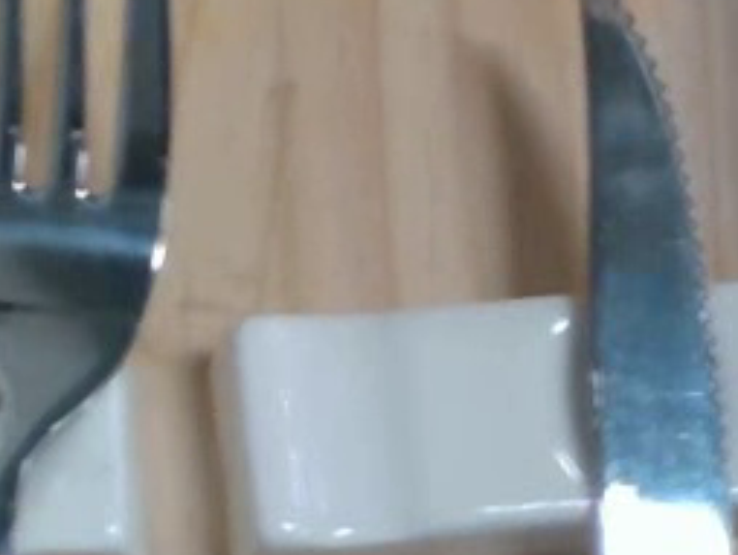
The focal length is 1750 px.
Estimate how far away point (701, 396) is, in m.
0.227
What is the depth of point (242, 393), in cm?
22.1
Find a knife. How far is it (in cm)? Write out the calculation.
Position in the image: (655, 434)
Opposite edges: (596, 516), (729, 506)
Size in the image = √((729 - 596)² + (516 - 506)²) = 133 px
Physical size ≈ 1.7 cm
Depth = focal length × physical size / size in the image = 1750 × 1.7 / 133 = 22.4 cm
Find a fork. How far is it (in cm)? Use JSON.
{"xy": [7, 303], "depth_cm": 20.5}
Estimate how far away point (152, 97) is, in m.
0.206
